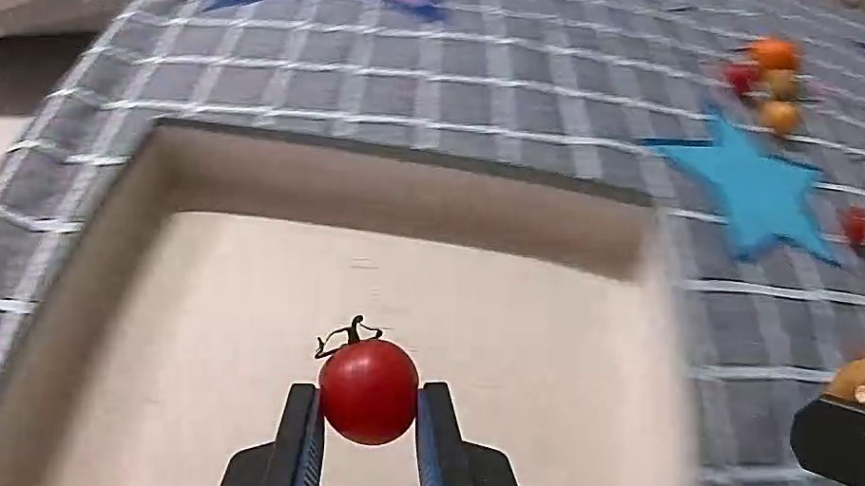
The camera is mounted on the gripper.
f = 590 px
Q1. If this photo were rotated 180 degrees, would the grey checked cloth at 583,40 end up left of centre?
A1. Yes

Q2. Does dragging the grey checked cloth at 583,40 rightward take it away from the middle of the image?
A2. Yes

